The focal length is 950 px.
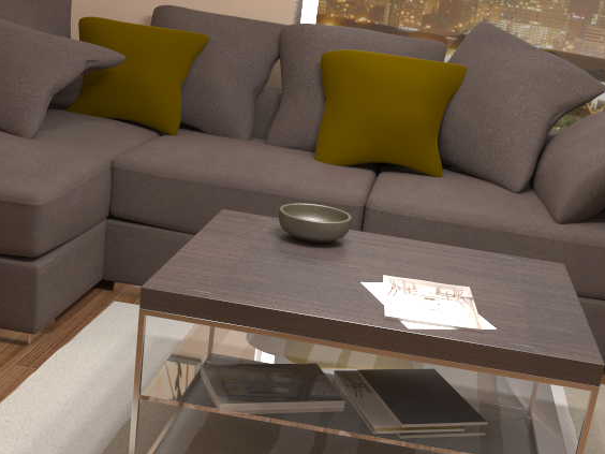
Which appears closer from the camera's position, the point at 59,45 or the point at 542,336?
the point at 542,336

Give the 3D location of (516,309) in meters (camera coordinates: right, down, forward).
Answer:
(0.56, 0.22, 2.48)

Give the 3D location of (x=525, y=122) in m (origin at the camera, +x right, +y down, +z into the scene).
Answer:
(0.91, -0.43, 3.92)

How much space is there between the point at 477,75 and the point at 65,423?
2378mm

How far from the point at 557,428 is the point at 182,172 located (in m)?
1.80

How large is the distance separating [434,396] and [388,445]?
0.37 meters

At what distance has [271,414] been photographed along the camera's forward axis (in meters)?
2.36

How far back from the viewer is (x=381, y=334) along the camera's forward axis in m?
2.23

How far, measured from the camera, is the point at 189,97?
4.48m

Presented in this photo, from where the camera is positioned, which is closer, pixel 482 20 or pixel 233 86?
pixel 233 86

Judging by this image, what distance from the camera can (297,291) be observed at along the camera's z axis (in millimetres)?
2406

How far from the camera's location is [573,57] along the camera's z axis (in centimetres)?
478

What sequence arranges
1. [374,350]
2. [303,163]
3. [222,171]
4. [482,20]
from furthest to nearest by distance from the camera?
[482,20] → [303,163] → [222,171] → [374,350]

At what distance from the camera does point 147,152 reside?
384 centimetres

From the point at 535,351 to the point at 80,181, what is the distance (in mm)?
1866

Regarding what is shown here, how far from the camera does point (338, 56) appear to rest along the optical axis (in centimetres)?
416

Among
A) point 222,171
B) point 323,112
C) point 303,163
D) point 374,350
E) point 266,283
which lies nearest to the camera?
point 374,350

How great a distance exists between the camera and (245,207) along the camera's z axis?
365 cm

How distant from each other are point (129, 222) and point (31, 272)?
0.68 metres

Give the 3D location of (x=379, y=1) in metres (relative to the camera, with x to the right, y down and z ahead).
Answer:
(0.39, -1.13, 4.87)

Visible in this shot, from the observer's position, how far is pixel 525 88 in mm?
3983

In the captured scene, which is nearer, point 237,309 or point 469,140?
point 237,309

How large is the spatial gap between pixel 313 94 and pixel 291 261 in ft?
5.86
